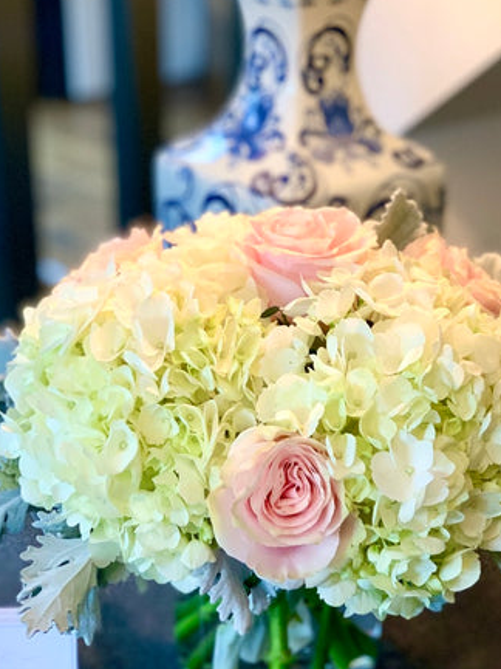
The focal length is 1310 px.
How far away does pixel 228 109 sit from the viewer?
1.25 m

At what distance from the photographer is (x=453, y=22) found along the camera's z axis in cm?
135

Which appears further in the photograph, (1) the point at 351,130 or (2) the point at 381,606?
(1) the point at 351,130

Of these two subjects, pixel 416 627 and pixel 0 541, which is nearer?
pixel 0 541

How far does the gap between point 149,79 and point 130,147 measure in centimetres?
10

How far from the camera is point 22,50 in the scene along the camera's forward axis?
193cm

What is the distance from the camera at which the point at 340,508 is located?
728 millimetres

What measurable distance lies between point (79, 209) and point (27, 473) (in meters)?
2.52

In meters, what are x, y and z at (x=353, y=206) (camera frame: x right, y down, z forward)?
(0.09, -0.11, 1.17)

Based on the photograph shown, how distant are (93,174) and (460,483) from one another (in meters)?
2.88

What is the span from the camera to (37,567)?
795mm

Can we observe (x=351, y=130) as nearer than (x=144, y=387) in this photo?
No

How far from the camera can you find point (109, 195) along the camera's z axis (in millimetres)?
3329

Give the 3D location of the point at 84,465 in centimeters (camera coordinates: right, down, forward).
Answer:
(-9, 7, 74)

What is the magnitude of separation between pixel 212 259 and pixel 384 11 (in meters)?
0.70

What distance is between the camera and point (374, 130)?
121 centimetres

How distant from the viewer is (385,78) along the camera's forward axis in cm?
145

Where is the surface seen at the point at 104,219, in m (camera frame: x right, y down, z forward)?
(-0.35, -0.28, 3.16)

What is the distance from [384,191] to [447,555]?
489mm

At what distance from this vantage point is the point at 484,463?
0.75 m

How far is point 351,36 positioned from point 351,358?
516mm
